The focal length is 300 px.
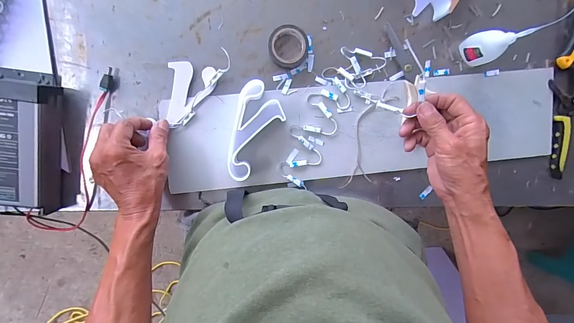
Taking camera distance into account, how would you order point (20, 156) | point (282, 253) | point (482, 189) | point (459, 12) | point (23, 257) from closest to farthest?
1. point (282, 253)
2. point (482, 189)
3. point (20, 156)
4. point (459, 12)
5. point (23, 257)

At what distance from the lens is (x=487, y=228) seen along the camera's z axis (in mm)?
331

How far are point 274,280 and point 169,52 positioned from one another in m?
0.353

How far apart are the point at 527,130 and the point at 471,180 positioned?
9.75 inches

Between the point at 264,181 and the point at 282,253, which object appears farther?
the point at 264,181

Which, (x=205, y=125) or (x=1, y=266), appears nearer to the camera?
(x=205, y=125)

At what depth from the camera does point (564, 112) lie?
476 mm

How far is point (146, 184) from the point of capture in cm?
36.6

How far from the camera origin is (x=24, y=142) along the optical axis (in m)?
0.382

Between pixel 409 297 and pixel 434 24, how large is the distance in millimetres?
395

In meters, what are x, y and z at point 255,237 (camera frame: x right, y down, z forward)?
(-0.030, 0.073, 0.287)

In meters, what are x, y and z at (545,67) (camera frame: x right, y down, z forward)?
(0.402, -0.146, 0.469)

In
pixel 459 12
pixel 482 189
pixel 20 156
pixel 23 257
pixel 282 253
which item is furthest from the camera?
pixel 23 257

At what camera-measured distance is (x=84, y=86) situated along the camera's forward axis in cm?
42.8

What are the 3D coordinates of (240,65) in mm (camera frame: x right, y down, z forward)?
(-69, -140, 441)

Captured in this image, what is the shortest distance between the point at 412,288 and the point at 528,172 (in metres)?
0.376

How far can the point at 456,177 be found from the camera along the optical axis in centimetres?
33.8

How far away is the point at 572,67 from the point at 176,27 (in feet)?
1.960

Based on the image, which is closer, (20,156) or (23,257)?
(20,156)

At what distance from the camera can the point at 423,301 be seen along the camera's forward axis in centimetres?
26.5

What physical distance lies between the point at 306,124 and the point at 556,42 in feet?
1.330

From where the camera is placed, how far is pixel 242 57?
0.440 m

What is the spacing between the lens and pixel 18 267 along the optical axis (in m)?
1.194
